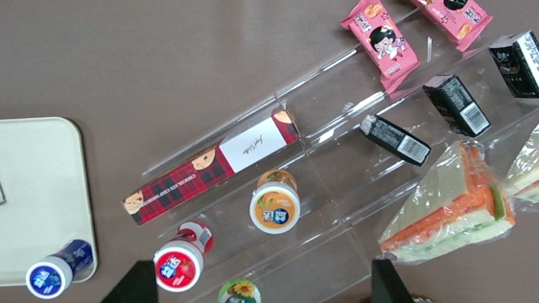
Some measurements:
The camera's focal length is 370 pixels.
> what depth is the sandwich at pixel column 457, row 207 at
33.0 cm.
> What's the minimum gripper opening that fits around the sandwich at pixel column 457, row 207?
8.8 cm.
